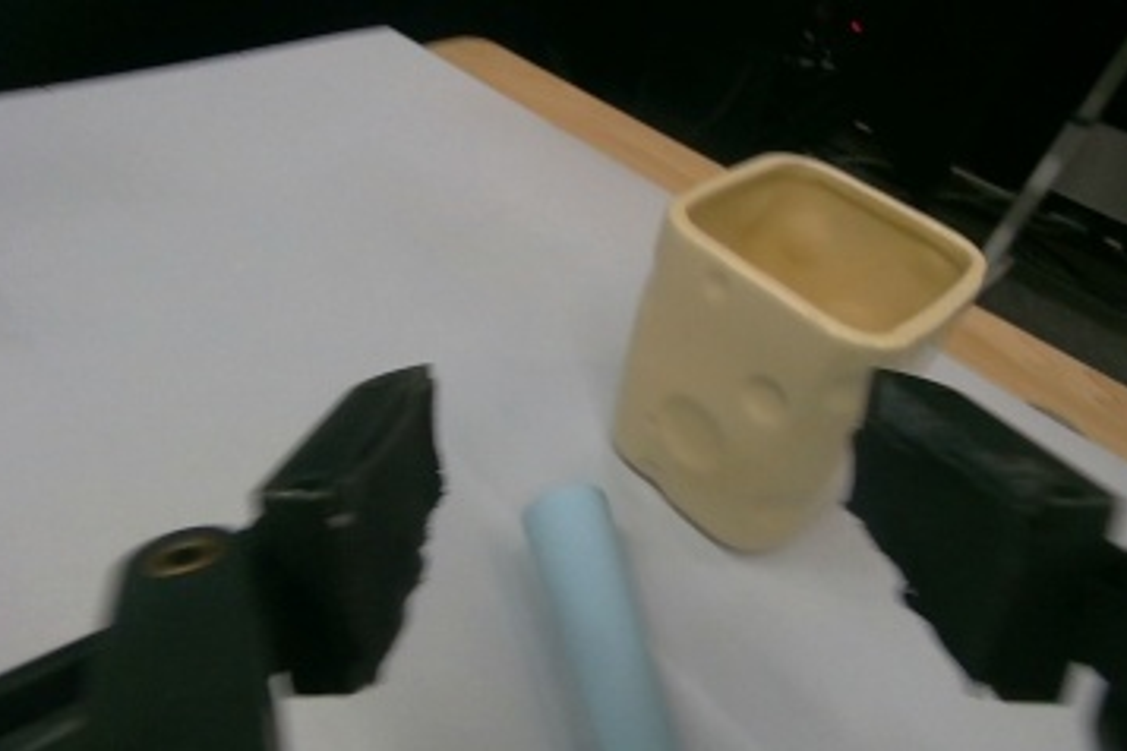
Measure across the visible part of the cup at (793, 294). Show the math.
True size ≈ 13.0 cm
Endpoints: (660, 491), (867, 186)
Size in pixels = √((867 - 660)² + (491 - 186)²) = 369 px
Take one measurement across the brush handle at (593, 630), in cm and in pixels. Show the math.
True size ≈ 2.6 cm
Endpoints: (560, 641), (642, 615)
Size in pixels = √((642 - 560)² + (641 - 615)²) = 86 px
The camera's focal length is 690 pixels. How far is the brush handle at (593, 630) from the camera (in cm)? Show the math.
Depth = focal length · true size / size in pixels = 690 · 2.6 / 86 = 20.9 cm
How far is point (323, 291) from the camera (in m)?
0.322
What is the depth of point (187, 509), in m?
0.235
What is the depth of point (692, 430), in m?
0.230
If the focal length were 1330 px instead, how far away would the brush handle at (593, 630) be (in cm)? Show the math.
Depth = focal length · true size / size in pixels = 1330 · 2.6 / 86 = 40.2 cm
